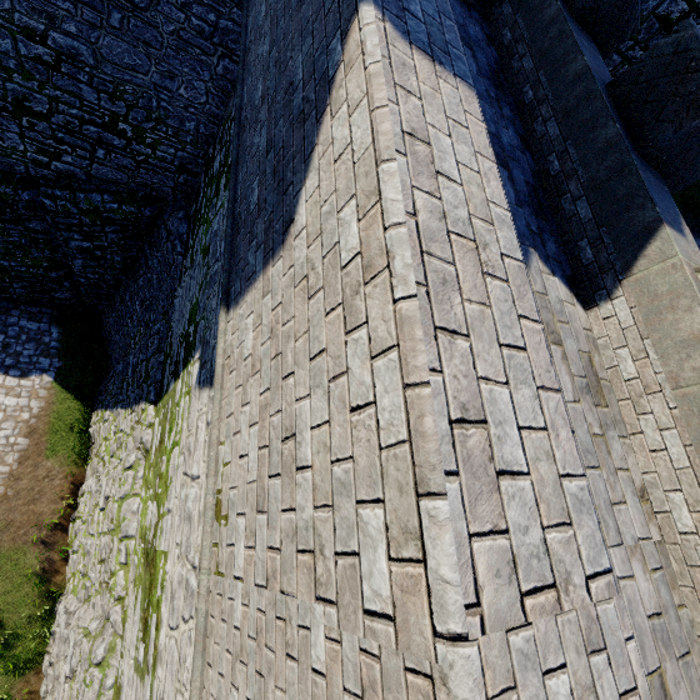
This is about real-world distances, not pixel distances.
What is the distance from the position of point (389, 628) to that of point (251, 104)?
5138 millimetres

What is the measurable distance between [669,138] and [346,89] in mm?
4613

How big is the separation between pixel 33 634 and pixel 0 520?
132 inches

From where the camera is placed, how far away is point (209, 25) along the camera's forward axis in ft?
24.7

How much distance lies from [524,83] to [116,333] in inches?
551

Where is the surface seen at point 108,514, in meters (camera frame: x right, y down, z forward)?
(-6.58, 4.44, 10.85)

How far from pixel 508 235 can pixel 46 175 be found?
1294 centimetres

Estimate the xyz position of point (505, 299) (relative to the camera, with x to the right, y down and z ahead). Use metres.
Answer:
(0.78, -0.26, 2.02)

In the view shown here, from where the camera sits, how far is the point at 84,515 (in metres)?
12.3

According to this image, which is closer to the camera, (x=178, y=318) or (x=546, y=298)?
(x=546, y=298)

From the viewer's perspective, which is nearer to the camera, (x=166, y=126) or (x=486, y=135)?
(x=486, y=135)

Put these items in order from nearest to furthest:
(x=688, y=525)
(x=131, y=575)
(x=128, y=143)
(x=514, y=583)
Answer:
(x=514, y=583) → (x=688, y=525) → (x=131, y=575) → (x=128, y=143)

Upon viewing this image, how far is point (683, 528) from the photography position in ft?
13.0

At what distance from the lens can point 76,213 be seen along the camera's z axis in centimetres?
1113

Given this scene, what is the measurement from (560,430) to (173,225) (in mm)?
11725

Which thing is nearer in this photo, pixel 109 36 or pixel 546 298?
pixel 546 298

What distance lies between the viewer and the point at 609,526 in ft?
11.8

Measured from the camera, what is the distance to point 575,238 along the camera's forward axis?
5262 millimetres

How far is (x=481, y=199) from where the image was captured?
2278 millimetres

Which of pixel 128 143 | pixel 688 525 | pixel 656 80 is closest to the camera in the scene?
pixel 688 525

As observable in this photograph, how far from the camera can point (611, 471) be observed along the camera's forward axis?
158 inches

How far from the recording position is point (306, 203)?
2669mm

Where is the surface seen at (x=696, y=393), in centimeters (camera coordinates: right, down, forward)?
(338, 41, 401)
